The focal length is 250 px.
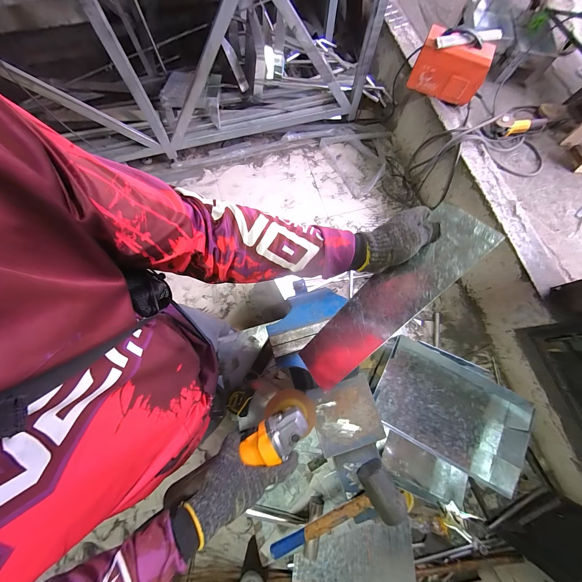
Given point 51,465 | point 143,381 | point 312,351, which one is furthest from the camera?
point 312,351

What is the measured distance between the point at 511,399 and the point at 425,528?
863 mm

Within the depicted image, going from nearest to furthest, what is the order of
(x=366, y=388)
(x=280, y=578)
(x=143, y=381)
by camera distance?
(x=143, y=381)
(x=366, y=388)
(x=280, y=578)

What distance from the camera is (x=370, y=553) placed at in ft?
3.472

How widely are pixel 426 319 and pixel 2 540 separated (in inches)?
59.42

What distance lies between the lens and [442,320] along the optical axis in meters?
1.345

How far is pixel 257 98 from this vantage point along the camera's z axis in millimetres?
1528

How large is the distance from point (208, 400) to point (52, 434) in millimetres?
269

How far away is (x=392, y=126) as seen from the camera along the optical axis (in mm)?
1539

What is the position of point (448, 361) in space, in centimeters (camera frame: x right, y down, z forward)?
(44.6, 20.1, 71.3)

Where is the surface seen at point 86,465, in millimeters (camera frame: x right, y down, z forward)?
(-172, 147, 211)

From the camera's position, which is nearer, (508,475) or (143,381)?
(143,381)

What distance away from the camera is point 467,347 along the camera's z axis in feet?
4.336

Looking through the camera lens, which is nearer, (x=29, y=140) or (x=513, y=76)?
(x=29, y=140)

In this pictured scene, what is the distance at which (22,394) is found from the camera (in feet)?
0.527

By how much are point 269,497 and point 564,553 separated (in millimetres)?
1162

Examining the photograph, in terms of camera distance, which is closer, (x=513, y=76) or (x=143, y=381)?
(x=143, y=381)

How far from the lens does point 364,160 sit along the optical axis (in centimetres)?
160.9

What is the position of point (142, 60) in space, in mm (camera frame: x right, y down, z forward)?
(-882, -1366, 1486)

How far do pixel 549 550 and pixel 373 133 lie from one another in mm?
2141

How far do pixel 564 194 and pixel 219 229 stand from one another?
5.768 feet

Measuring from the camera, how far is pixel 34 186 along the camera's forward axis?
159 millimetres

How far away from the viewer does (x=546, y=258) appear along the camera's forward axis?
104.4 cm
